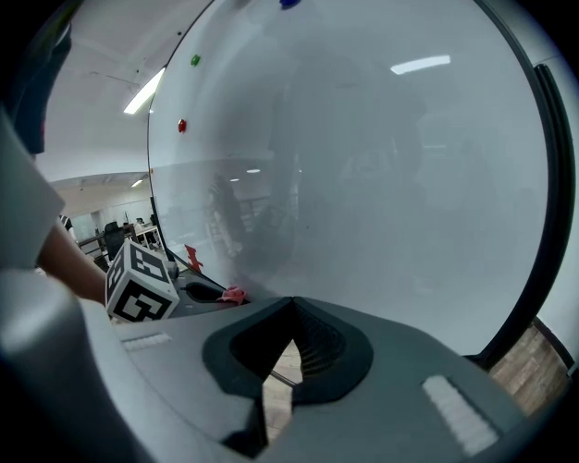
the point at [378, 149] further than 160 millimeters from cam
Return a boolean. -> false
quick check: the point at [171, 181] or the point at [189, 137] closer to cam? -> point at [189, 137]
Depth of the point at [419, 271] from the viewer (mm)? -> 114
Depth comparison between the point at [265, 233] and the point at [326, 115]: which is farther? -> point at [265, 233]
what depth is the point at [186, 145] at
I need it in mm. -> 238
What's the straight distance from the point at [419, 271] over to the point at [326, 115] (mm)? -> 185
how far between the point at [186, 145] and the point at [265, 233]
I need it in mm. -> 278
